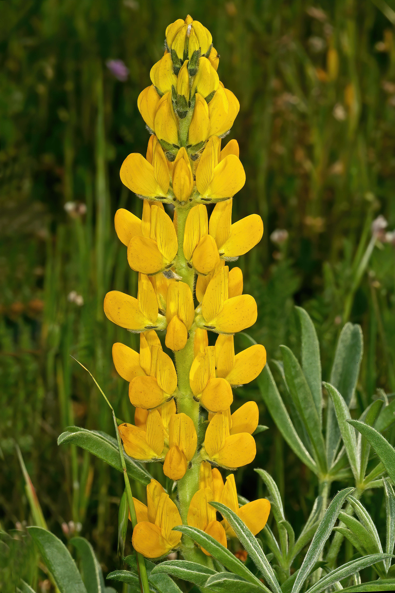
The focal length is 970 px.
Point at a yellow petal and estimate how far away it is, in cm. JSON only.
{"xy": [195, 229], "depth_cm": 22.5}
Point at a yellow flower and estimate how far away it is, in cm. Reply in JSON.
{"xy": [156, 523], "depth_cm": 23.0}
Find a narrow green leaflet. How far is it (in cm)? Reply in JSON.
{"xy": [343, 380], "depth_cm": 29.1}
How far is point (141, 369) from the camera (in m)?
0.23
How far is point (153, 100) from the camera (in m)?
0.23
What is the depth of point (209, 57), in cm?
22.9
